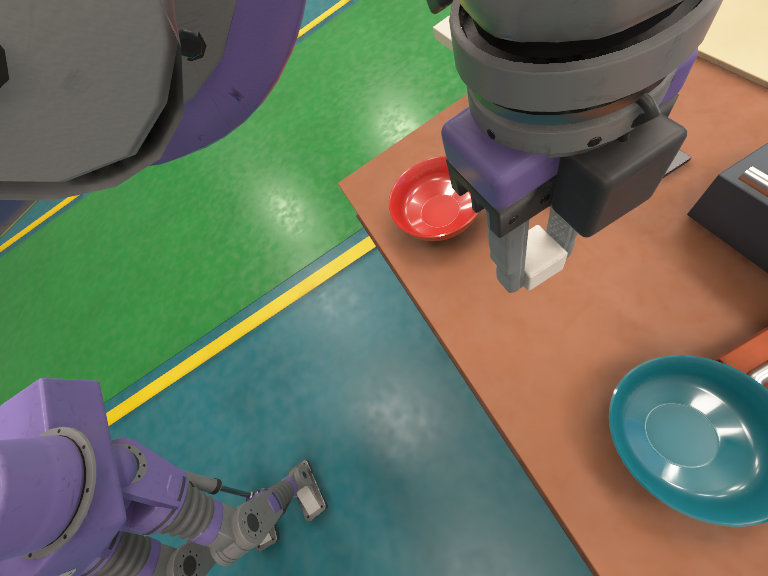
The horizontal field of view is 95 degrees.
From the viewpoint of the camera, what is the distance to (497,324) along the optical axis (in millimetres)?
481

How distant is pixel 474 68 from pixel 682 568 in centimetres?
48.7

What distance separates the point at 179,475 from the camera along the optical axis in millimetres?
760

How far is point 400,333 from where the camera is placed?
135.4 centimetres

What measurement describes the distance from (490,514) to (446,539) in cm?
15.4

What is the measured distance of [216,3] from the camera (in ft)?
0.169

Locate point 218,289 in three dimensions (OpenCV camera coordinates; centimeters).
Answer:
(-82.2, 0.7, 173.4)

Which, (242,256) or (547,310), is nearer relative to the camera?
(547,310)

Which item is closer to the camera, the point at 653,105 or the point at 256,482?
the point at 653,105

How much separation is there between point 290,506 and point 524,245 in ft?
4.489

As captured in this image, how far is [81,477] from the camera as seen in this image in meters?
0.489

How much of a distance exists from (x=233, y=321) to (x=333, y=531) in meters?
0.969

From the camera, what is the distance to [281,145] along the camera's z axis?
201.7 cm

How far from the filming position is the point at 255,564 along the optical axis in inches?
47.03

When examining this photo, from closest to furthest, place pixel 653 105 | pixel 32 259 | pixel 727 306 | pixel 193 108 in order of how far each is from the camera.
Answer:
1. pixel 193 108
2. pixel 653 105
3. pixel 727 306
4. pixel 32 259

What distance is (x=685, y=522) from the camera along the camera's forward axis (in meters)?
0.349

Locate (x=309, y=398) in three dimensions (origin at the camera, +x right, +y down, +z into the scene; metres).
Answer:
(-0.292, 0.433, 1.367)

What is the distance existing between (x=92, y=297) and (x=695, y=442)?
2606 mm

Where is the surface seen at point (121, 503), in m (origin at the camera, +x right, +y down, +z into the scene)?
(-0.431, 0.354, 0.573)

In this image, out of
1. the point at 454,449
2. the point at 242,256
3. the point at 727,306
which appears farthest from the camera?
the point at 242,256

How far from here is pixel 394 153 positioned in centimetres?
66.4

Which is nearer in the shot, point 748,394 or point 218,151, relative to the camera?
point 748,394

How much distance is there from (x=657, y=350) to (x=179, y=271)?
2045 mm
